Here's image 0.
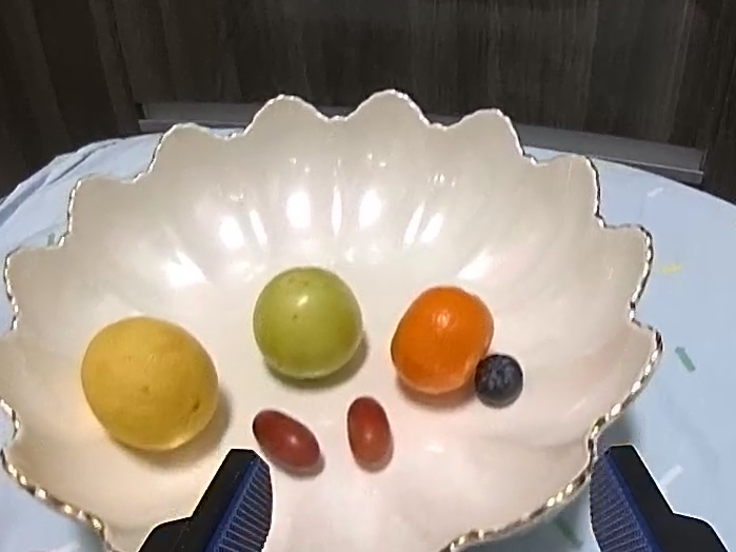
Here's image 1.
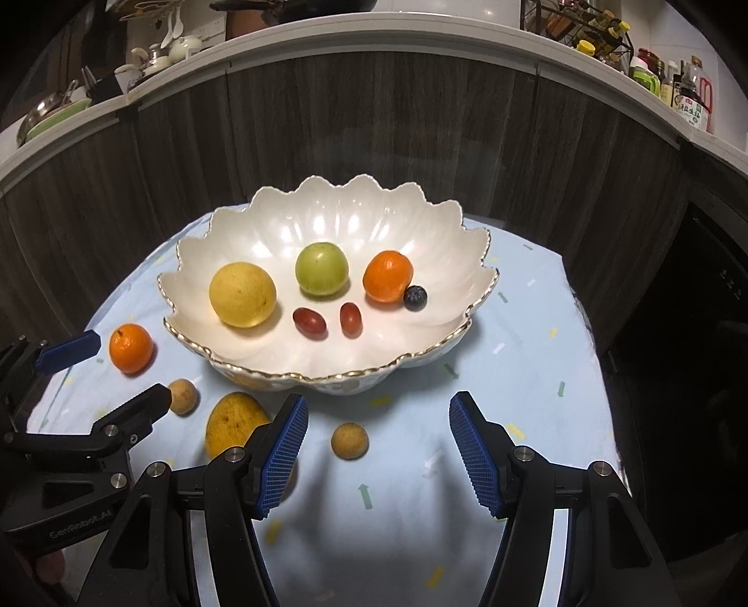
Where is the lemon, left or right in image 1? Left.
